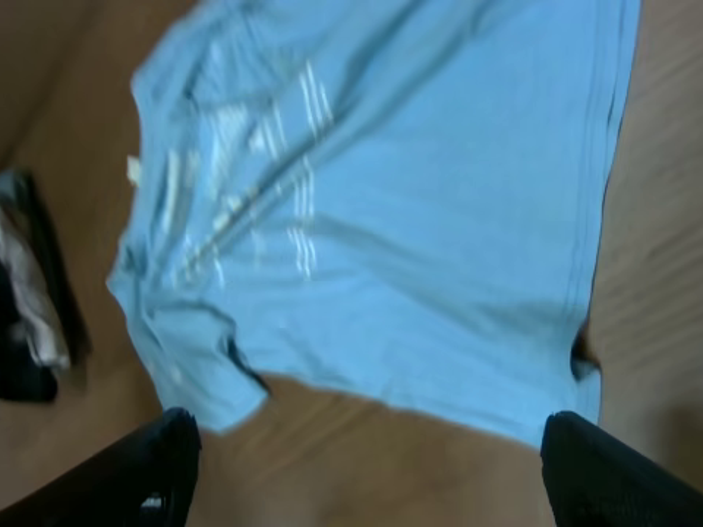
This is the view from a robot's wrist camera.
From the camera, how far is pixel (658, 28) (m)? 0.288 m
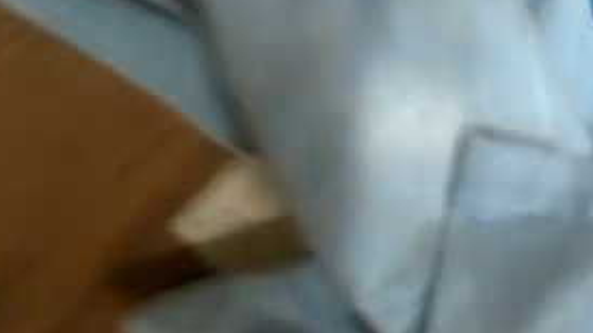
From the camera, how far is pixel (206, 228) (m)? 0.189 m
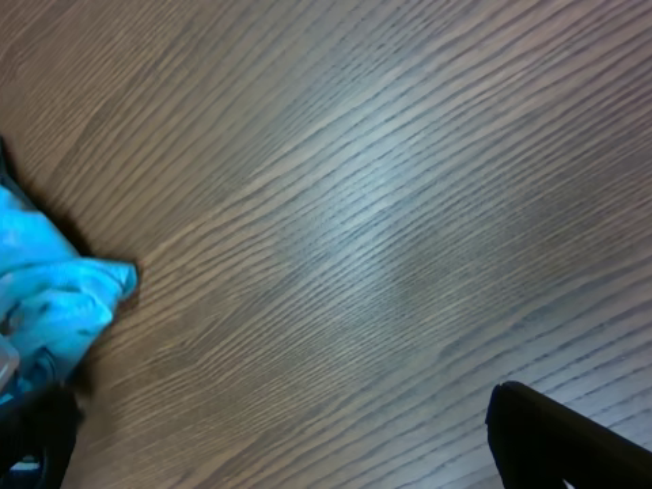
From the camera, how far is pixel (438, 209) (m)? 0.280 m
